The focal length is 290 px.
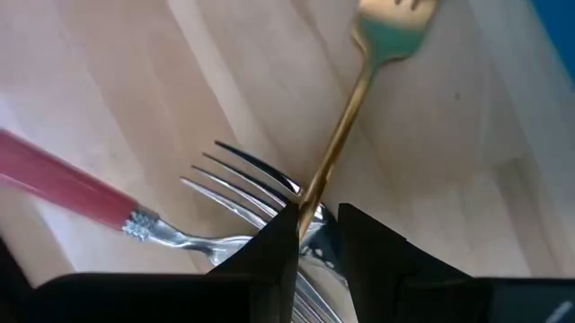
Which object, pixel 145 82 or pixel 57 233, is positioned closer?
pixel 145 82

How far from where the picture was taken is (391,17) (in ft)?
0.322

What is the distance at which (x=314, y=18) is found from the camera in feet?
0.342

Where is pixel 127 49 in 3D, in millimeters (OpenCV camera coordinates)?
(-68, -48, 121)

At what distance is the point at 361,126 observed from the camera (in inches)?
4.23

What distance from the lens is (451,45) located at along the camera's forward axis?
9.7cm

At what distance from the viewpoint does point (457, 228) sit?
0.108m

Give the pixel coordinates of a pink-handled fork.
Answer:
(135,215)

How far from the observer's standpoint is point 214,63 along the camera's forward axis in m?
0.115

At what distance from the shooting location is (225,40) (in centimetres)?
11.2

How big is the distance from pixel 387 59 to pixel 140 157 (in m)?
0.110

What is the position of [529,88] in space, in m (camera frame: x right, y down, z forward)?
(0.079, -0.025, 0.095)

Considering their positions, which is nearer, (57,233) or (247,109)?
(247,109)

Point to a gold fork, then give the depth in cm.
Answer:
[360,99], 10.6 cm

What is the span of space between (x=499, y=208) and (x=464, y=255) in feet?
0.070

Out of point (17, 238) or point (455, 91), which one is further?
point (17, 238)

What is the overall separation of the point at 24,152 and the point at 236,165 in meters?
0.067

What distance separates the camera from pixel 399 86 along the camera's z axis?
10.2 cm

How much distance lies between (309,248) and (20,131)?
5.88 inches
